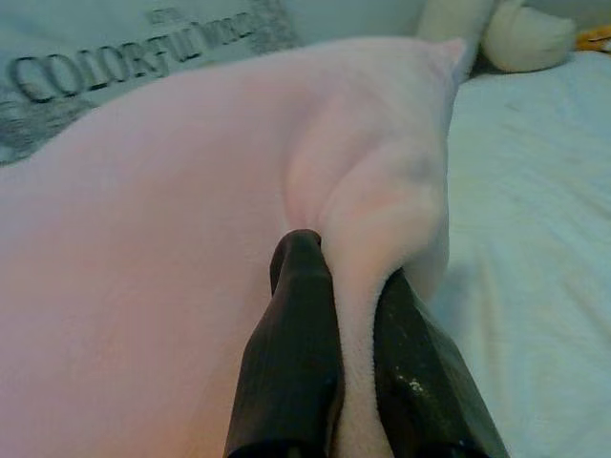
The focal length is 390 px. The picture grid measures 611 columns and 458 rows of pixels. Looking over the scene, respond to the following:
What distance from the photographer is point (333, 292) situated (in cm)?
6.8

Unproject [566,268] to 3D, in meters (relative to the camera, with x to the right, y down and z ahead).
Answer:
(0.253, 0.040, 0.372)

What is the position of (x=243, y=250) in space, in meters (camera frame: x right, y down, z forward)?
(-0.017, 0.007, 0.111)

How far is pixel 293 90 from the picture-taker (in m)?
0.15

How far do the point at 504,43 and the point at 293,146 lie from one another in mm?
1031

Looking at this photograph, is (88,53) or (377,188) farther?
(88,53)

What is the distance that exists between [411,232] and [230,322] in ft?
0.16

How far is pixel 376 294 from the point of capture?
66mm

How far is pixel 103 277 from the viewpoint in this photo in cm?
10.5

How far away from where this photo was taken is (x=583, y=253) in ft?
1.27

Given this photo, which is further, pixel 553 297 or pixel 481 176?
pixel 481 176

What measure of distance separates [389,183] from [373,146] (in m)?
0.02

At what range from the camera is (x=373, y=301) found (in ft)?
0.21

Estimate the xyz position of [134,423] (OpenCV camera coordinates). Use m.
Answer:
(-0.035, 0.040, 0.080)

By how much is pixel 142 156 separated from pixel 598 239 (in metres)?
0.45

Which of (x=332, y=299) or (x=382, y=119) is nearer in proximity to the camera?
(x=332, y=299)

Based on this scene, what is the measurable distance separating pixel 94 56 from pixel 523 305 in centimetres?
63.3

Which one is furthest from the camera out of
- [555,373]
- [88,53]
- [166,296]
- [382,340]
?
[88,53]

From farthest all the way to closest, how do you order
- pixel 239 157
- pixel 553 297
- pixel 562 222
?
pixel 562 222 > pixel 553 297 > pixel 239 157

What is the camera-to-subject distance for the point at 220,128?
0.14 meters

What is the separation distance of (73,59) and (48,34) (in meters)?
0.04

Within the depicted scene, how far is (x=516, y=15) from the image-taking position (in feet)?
3.03

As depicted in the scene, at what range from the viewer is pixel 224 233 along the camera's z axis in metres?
0.12
